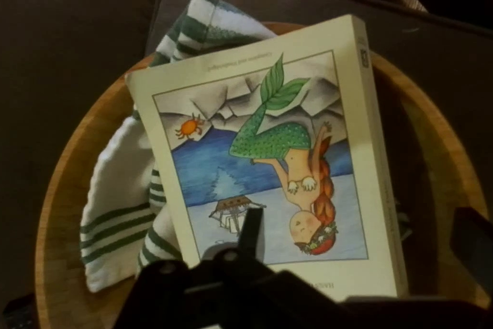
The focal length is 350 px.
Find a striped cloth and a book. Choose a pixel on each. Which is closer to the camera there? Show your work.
Striped cloth: at (128, 236), depth: about 26.8 cm
Book: at (257, 110), depth: about 19.7 cm
Compare the depths: 19.7 < 26.8
Answer: book
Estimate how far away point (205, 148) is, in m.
0.20
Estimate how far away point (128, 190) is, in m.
0.26
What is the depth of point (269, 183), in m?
0.20
